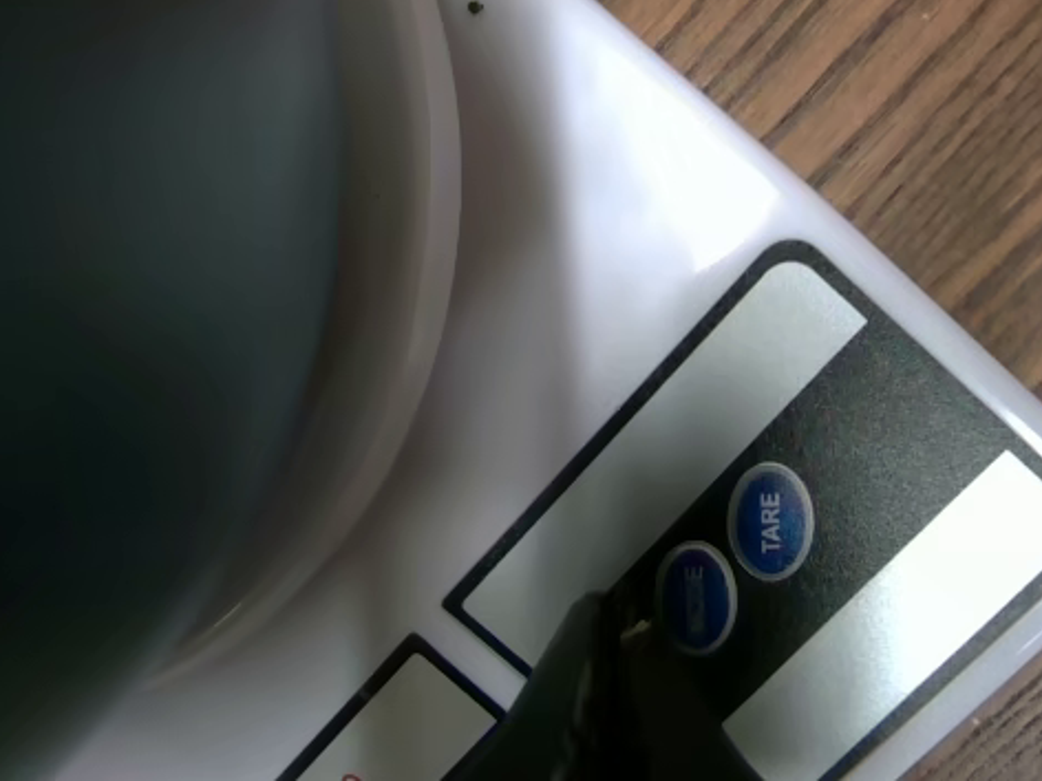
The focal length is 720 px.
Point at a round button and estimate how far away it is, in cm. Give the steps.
Position in the image: (769, 506)
Opposite edges: (771, 462), (771, 581)
Apparent span = 581 - 462 = 119 px
True span ~ 1.6 cm
Depth = focal length * true span / apparent span = 720 * 1.6 / 119 = 9.7 cm
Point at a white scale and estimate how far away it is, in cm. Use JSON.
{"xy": [676, 349], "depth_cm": 9.3}
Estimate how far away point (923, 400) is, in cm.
9.0
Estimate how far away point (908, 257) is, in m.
0.107
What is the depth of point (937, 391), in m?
0.090
